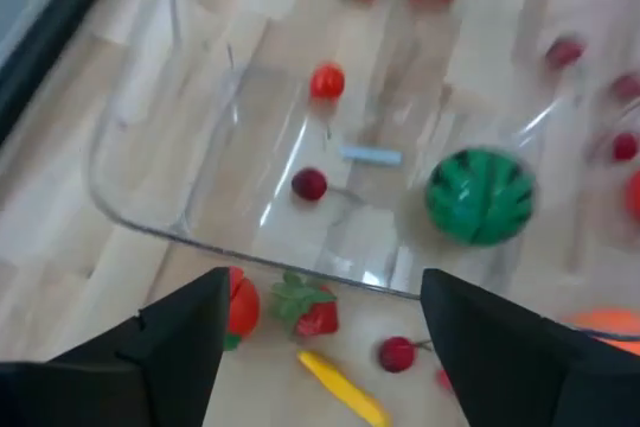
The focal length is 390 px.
Seen in this image, does the gripper lie right or left of the small watermelon at pixel (480, 187)?
Answer: left
Taking the small watermelon at pixel (480, 187) as the fixed target, in which direction, right or left, must the small red cherry at pixel (308, 182) travel within the frame?
Answer: right
